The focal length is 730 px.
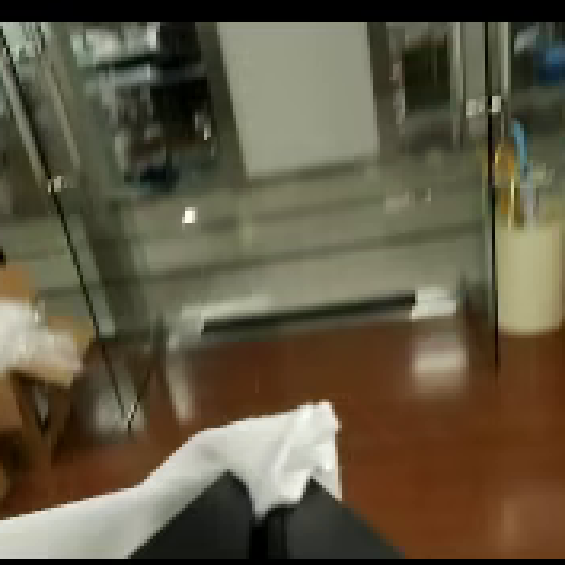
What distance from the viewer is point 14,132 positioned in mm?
2682

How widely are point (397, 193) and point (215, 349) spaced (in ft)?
2.93

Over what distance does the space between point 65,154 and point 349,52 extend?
1105mm

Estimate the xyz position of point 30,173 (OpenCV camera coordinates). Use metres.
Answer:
(-0.941, -0.405, 2.735)

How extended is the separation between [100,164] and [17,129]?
12.36 inches

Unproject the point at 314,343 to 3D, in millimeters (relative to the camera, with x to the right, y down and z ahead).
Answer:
(118, 225, 2706)

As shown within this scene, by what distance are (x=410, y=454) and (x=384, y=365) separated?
487mm

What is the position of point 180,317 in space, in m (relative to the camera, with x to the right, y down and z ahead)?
(-0.417, 0.143, 2.970)

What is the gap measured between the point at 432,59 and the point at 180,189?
1.00 metres

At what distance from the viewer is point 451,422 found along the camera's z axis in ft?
7.00

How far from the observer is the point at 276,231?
273.7 cm

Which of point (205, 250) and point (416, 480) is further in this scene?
point (205, 250)

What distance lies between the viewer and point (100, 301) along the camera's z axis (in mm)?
2951

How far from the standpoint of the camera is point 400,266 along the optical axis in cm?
268.5

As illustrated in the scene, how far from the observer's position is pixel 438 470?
1.95 metres

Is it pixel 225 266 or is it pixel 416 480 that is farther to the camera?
pixel 225 266

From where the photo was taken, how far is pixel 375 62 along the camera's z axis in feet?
7.82

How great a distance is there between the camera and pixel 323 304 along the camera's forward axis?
2.81 m

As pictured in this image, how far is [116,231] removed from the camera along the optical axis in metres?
2.86

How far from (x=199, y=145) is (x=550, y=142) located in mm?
1169
